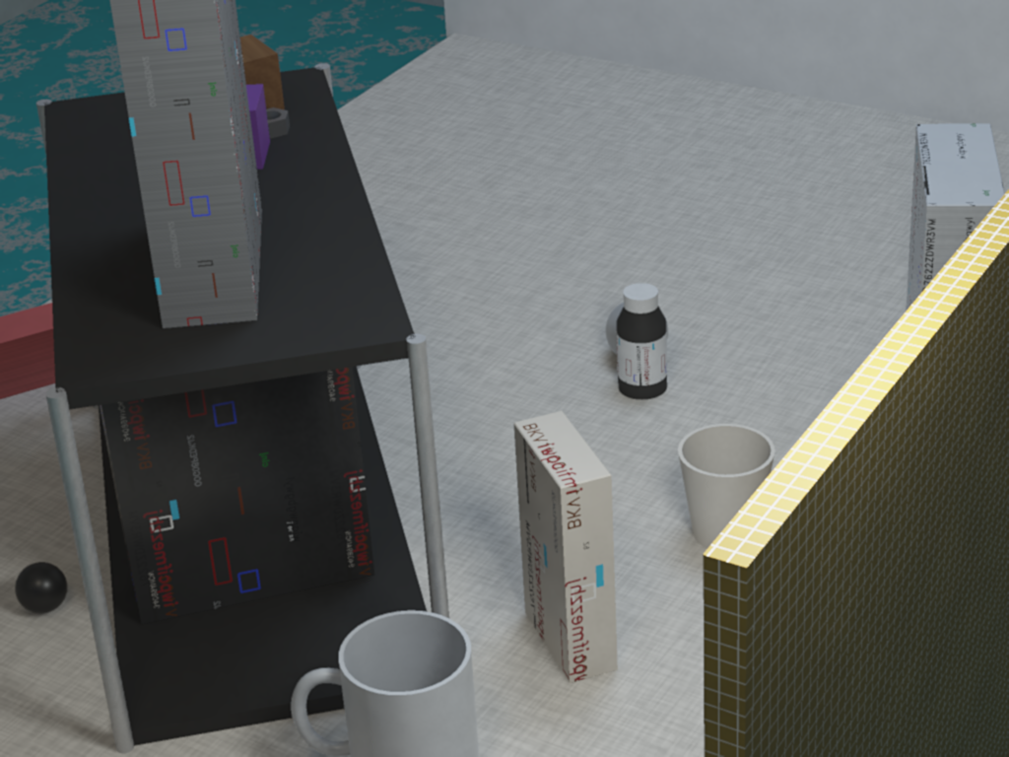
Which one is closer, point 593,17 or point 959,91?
point 959,91

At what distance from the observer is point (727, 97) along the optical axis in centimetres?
235.5

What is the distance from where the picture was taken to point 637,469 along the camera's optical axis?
5.642ft

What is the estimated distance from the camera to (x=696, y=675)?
149.0 cm

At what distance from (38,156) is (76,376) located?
3075 mm

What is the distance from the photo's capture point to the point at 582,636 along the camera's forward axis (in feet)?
4.828

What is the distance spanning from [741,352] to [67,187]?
25.20 inches

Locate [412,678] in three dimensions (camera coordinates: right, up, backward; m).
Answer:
(-0.064, -0.207, -1.424)

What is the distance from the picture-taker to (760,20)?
2329 mm

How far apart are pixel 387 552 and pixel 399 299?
0.985 ft

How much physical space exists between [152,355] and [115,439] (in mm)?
151

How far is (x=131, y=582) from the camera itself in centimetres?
160.0

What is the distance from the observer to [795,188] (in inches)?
84.54

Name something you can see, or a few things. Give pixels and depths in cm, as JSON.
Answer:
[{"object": "cup", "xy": [721, 474], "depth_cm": 164.2}, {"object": "box", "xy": [567, 545], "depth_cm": 142.6}]

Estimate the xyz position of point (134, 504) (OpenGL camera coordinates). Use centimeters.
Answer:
(-26.9, -9.1, -149.9)

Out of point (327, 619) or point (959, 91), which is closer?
point (327, 619)

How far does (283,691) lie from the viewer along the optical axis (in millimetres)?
1478

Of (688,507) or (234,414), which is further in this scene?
(688,507)
